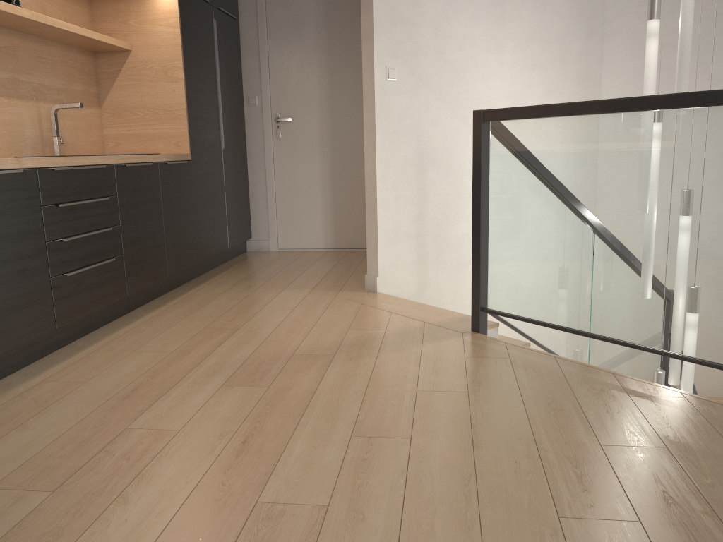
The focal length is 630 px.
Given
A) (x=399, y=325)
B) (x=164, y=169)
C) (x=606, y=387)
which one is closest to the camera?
(x=606, y=387)

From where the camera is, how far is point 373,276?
3774 millimetres

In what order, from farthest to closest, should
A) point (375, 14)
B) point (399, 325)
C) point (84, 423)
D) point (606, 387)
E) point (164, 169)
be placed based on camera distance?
point (164, 169), point (375, 14), point (399, 325), point (606, 387), point (84, 423)

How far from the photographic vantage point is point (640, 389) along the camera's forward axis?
7.17 ft

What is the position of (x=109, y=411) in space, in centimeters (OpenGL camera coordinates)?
(-85, -47, -211)

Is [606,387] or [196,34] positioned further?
[196,34]

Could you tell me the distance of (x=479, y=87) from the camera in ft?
13.3

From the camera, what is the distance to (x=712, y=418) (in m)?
1.94

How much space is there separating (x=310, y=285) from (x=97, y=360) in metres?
1.60

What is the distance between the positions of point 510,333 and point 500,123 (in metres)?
2.27

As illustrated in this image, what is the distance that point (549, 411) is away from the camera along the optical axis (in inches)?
79.5

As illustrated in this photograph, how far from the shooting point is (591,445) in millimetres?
1786

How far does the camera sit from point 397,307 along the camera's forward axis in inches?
134

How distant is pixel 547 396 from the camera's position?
2.14 metres

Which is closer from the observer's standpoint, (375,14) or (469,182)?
(375,14)

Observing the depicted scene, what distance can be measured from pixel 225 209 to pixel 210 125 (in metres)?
0.66

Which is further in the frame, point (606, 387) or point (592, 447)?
point (606, 387)

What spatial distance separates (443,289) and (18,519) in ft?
9.75

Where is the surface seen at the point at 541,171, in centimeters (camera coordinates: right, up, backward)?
(73, 40, -252)

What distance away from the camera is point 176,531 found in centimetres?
143

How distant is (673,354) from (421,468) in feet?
3.54

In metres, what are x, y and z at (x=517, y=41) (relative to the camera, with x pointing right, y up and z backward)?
(1.05, 1.54, -4.21)

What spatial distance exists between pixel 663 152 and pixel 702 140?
0.43ft
